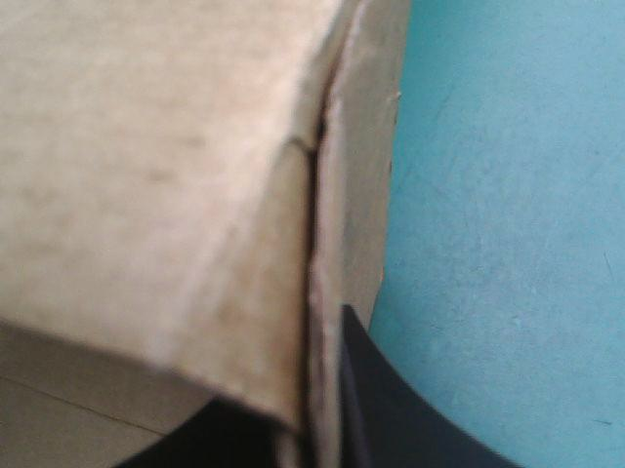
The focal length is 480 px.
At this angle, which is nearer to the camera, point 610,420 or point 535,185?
point 610,420

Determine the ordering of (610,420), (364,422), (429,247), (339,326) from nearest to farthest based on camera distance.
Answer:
(364,422), (339,326), (610,420), (429,247)

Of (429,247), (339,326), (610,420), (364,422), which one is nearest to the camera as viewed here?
(364,422)

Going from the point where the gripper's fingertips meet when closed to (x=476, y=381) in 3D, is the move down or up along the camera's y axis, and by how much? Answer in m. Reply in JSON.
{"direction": "down", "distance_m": 0.039}

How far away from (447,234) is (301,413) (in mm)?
167

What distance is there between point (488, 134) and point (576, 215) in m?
0.057

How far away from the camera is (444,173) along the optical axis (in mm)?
242

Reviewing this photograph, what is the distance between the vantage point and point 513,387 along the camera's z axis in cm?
19.9

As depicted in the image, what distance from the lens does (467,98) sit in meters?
0.254

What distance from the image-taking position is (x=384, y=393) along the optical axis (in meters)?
0.080

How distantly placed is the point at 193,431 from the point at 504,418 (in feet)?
0.546

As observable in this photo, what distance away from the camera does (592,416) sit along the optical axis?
0.618 feet

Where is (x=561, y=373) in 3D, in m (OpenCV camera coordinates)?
(0.101, 0.066, 0.197)

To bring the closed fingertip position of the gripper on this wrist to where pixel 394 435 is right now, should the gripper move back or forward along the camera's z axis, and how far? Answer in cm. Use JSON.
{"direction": "back", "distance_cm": 5.5}

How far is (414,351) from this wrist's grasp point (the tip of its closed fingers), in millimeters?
104

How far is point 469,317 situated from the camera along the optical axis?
213 millimetres

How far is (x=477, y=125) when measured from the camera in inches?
9.76

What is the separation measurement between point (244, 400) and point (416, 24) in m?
0.258

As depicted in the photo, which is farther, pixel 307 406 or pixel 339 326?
pixel 339 326

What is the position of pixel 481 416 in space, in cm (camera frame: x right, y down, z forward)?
(6.9, 8.3, 19.7)

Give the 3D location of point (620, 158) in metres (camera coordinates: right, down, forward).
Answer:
(0.143, -0.025, 0.225)

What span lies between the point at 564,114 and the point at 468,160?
2.03 inches

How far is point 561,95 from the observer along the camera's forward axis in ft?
0.800

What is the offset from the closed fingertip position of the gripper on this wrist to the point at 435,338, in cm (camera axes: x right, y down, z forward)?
(5.3, 2.4, 9.0)

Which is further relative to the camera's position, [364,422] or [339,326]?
[339,326]

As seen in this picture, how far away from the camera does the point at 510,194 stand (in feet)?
0.757

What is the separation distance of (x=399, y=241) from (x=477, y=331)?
0.174 ft
